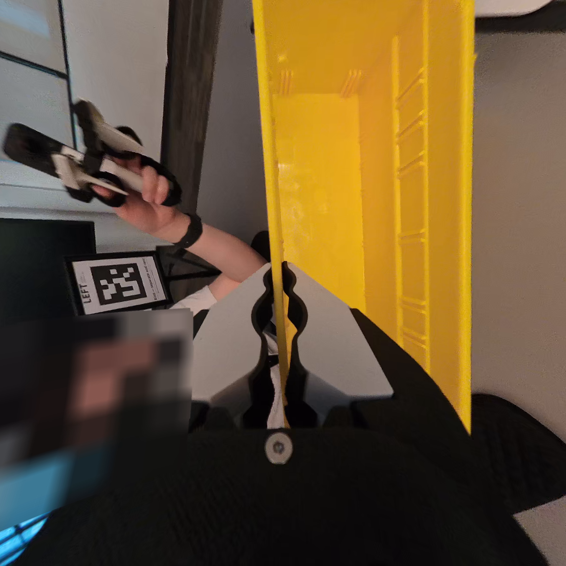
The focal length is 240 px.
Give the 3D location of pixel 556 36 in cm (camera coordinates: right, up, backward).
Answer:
(27.9, 25.2, -24.2)

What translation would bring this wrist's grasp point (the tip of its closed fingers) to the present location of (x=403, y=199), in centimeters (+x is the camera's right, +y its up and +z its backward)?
(9.1, 4.9, -2.3)

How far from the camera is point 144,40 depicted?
2036 millimetres

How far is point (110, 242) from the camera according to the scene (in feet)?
8.014

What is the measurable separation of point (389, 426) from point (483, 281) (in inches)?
13.80

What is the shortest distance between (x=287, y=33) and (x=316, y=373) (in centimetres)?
19.8

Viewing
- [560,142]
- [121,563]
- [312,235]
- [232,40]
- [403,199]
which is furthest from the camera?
[232,40]

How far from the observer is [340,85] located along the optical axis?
193mm

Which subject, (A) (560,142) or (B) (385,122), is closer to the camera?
(B) (385,122)

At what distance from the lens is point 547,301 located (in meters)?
0.275

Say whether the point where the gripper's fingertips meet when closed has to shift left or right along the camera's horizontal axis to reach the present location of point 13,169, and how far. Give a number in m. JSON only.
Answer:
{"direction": "left", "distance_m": 2.200}

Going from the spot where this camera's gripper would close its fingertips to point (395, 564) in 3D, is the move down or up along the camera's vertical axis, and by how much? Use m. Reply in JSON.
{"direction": "down", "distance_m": 0.057}

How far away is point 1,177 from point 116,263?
2.058 metres

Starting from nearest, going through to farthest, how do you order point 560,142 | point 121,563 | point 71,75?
point 121,563 → point 560,142 → point 71,75

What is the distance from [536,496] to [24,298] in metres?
1.871

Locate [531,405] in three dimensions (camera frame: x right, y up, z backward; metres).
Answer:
(0.312, -0.154, -0.297)

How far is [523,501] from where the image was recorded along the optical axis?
0.302 metres

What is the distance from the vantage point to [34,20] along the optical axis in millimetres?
1689

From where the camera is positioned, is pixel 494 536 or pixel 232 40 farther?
pixel 232 40

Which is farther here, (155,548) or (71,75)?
(71,75)

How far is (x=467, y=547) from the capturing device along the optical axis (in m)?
0.038

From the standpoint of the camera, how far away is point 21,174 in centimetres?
198.1

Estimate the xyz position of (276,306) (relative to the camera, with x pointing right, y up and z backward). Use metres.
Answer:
(-0.004, -0.013, -0.136)

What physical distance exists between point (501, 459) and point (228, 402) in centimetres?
43.7

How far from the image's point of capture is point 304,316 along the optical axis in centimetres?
9.3

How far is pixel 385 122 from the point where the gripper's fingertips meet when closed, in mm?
138

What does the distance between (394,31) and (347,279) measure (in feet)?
0.581
